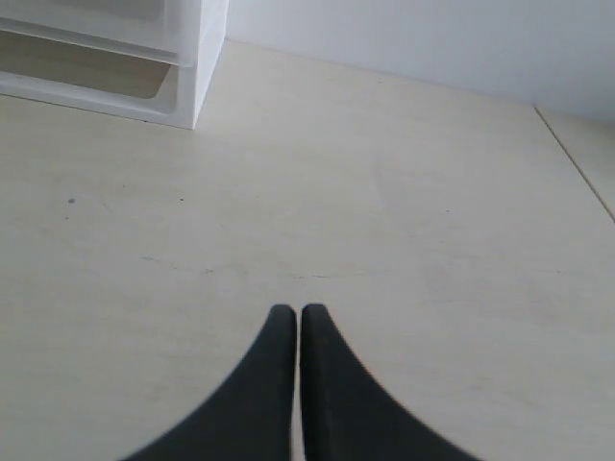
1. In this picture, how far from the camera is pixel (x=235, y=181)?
39.2 centimetres
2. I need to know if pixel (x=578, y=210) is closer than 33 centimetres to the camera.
no
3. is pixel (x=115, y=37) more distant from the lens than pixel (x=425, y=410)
yes
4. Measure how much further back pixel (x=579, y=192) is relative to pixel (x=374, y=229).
11.9 centimetres
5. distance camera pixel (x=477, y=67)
63.2 centimetres
